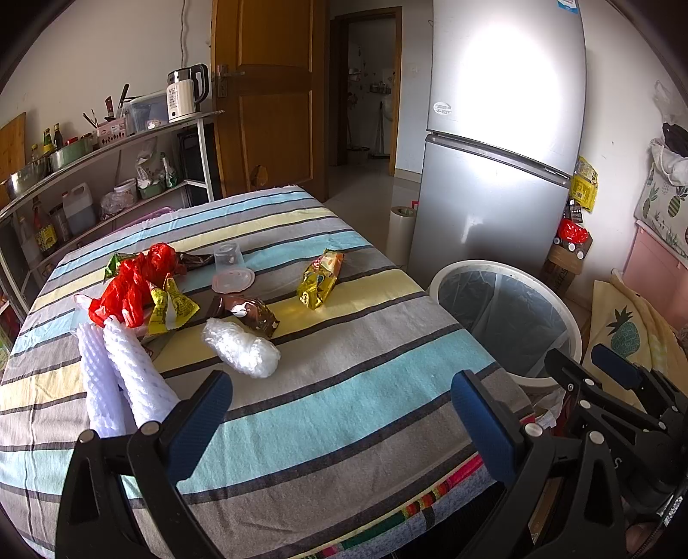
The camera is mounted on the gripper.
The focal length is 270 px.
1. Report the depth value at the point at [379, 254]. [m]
0.315
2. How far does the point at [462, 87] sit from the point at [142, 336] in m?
0.901
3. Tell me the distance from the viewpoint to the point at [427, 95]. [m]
1.801
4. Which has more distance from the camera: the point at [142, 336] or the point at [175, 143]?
point at [175, 143]
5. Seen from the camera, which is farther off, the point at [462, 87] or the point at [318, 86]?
point at [318, 86]
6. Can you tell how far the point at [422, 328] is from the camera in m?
0.219
